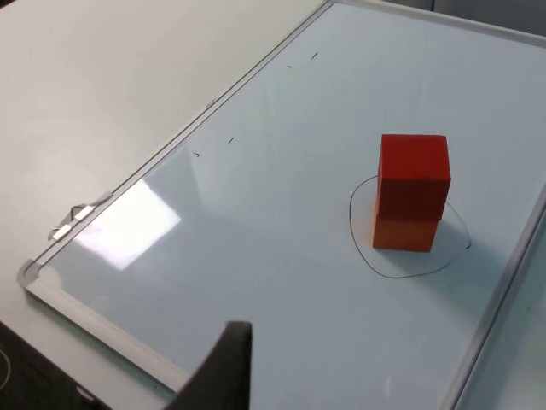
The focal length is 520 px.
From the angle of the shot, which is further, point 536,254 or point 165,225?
point 165,225

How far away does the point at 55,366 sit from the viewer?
0.43 meters

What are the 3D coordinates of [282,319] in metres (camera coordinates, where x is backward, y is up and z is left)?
(-0.434, -0.083, -0.009)

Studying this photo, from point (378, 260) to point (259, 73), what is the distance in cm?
32.7

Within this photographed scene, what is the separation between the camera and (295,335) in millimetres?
423

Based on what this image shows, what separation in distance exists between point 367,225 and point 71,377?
288 mm

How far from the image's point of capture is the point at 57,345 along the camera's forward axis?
0.44 m

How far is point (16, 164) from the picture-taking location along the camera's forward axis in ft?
2.00

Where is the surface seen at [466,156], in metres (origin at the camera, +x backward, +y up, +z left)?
(-0.537, 0.065, -0.199)

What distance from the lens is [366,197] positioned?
51.3 centimetres

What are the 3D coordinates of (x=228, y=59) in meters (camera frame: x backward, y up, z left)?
(-0.713, 0.219, 0.060)

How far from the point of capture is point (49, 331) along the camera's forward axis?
0.45 m

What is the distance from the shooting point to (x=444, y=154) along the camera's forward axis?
1.313ft

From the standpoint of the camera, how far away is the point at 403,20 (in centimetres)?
72.6

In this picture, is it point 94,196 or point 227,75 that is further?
point 227,75

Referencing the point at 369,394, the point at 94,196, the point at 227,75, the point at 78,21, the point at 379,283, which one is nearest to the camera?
the point at 369,394

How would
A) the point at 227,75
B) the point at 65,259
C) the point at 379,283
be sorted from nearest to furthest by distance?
the point at 379,283 → the point at 65,259 → the point at 227,75

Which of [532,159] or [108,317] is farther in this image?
[532,159]

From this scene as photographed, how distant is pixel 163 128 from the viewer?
0.63 metres

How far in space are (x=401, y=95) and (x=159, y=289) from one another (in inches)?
14.18

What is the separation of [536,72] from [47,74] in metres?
0.64

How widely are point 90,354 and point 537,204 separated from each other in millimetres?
420

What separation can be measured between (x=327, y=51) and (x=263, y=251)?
0.34 m
